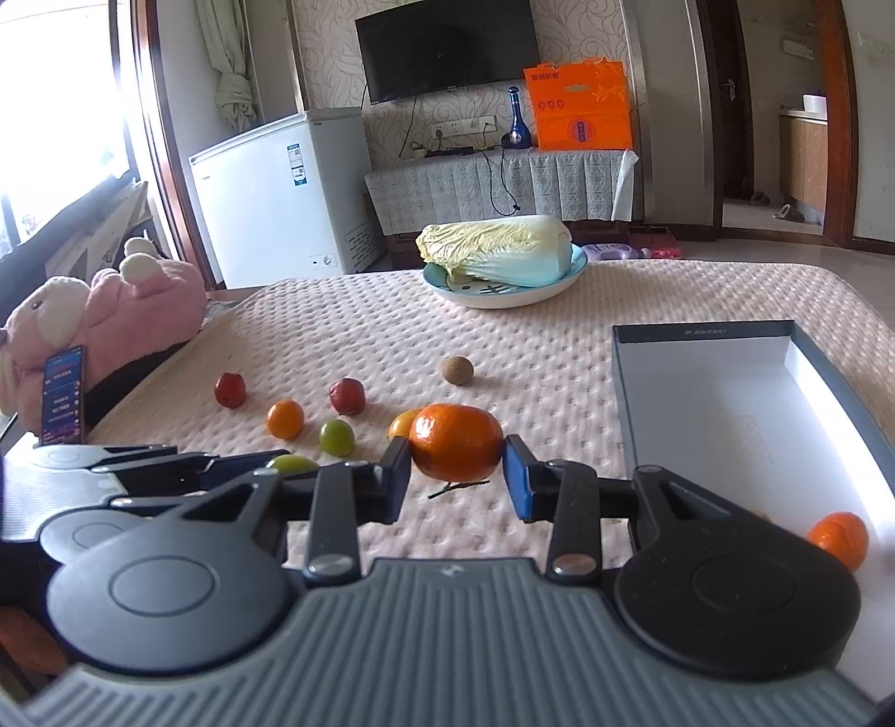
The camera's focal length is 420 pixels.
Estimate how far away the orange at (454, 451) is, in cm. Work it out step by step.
Real size: about 2.6 cm
Edge pixels: (450, 482), (461, 405)
Apparent size = sqrt((461 - 450)^2 + (482 - 405)^2) = 78 px
Distance from the camera = focal length * real size / apparent size = 420 * 2.6 / 78 = 14.0 cm
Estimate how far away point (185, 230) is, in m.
1.96
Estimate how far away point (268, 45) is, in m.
1.88
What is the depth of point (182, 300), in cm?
48.3
